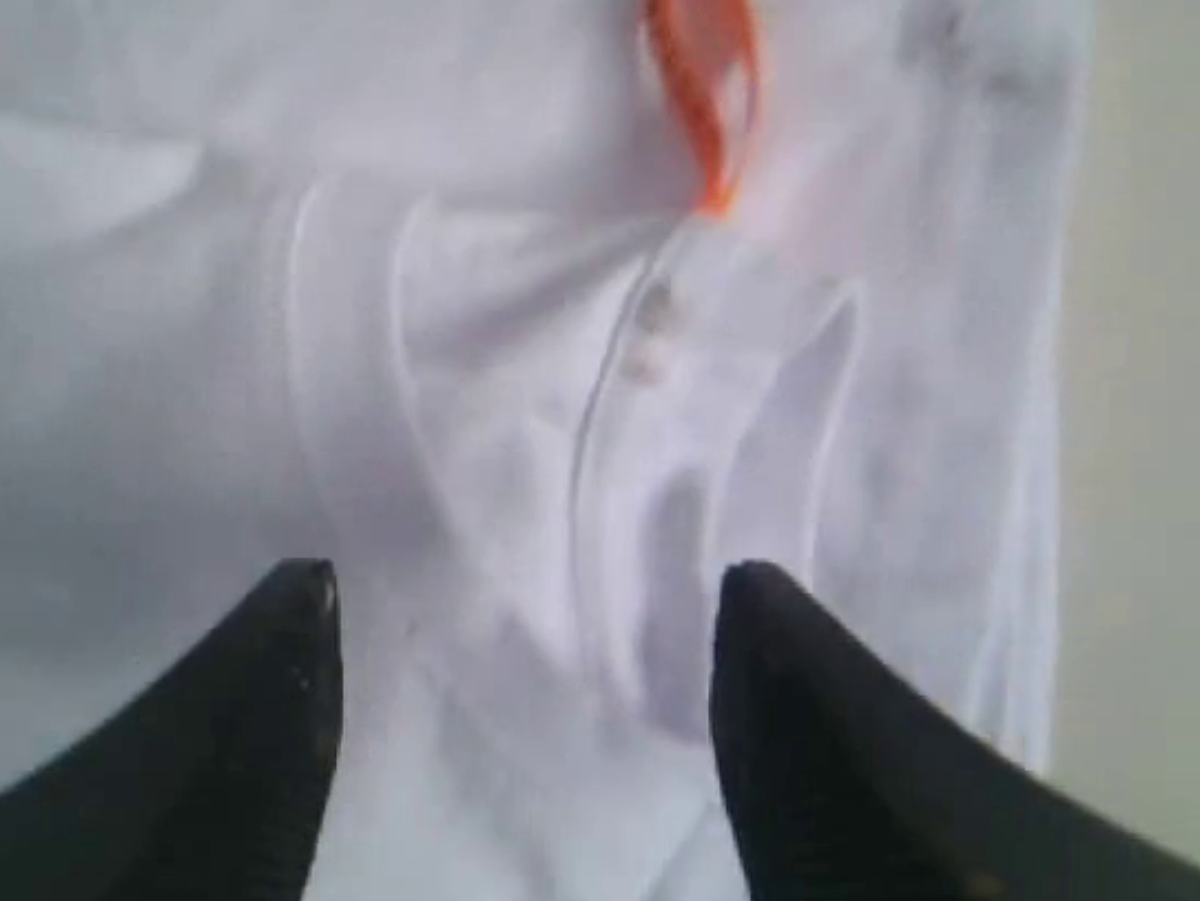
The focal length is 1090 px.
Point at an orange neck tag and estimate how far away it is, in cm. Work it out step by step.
Location: (702, 32)
Opposite edges: (663, 83), (762, 58)
Apparent span = √((762 − 663)² + (83 − 58)²) = 102 px
Actual span ≈ 1.8 cm
Depth = focal length × actual span / apparent span = 1090 × 1.8 / 102 = 19.2 cm
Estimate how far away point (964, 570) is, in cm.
17.9
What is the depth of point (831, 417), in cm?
18.7
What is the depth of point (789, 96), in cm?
19.2
